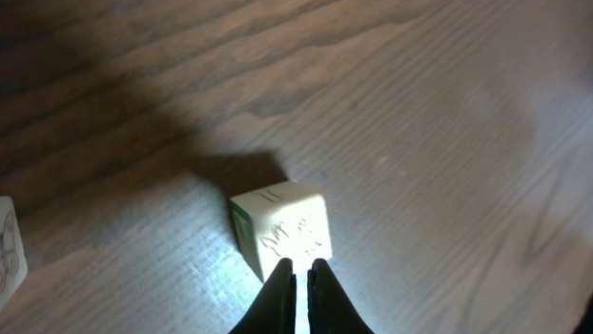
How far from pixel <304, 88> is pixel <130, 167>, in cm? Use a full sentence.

A straight line from pixel <130, 167> to pixel <304, 88> would be 8 cm long.

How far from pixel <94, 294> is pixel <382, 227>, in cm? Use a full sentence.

A straight line from pixel <382, 227> to pixel <94, 294> would be 14 cm long.

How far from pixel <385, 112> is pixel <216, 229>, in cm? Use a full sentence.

A straight line from pixel <216, 229> to pixel <385, 112> would be 11 cm long.

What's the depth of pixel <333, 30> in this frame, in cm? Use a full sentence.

Looking through the camera, pixel <333, 30> is about 15 cm away.

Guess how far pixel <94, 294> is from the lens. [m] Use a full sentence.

Pixel <94, 294> lies at roughly 0.12 m from the camera.

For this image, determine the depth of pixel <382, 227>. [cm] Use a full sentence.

Seen from the camera, pixel <382, 227> lies at a depth of 18 cm.

